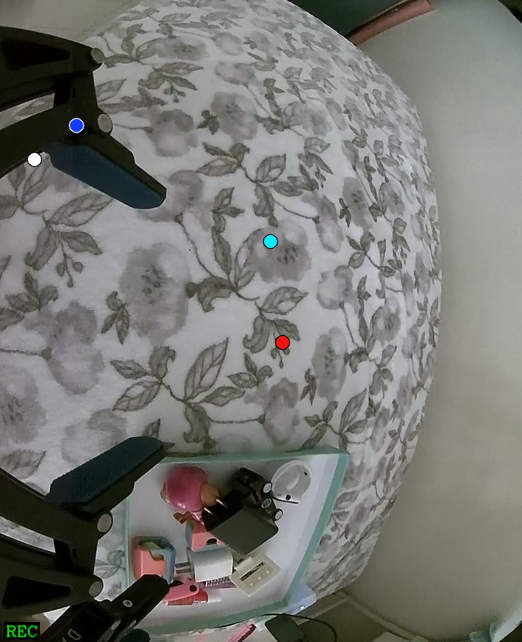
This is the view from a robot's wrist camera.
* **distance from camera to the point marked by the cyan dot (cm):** 26
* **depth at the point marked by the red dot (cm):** 27
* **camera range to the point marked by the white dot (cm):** 14
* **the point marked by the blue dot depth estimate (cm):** 5
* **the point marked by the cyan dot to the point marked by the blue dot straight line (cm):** 22
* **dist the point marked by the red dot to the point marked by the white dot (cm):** 29
